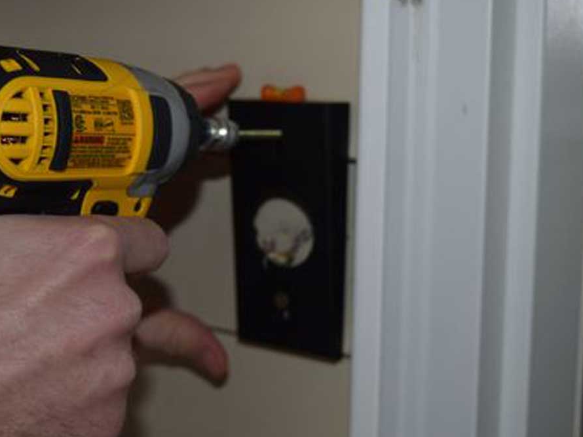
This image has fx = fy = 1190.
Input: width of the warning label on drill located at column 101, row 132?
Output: 3.5cm
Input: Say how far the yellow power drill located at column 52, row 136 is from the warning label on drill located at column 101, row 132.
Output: 2.9cm
